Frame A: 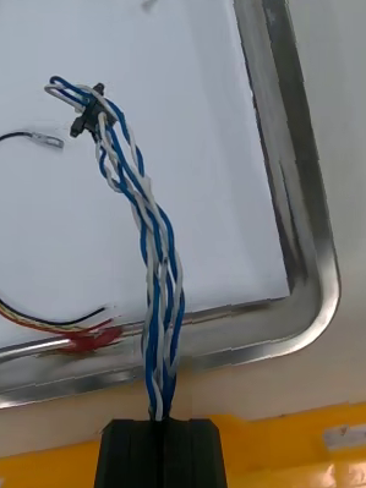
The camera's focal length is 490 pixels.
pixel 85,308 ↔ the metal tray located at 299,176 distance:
15.4 centimetres.
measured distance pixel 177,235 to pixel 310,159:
9.0 centimetres.
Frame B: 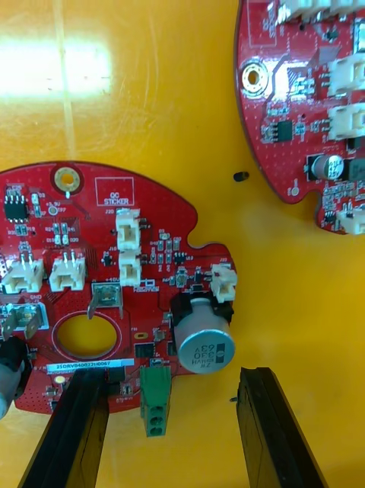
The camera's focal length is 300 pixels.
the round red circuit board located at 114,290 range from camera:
8.8 centimetres.
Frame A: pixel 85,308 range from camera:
30.7 centimetres.
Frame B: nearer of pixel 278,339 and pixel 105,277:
Pixel 105,277.
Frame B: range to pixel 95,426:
8.6 centimetres.
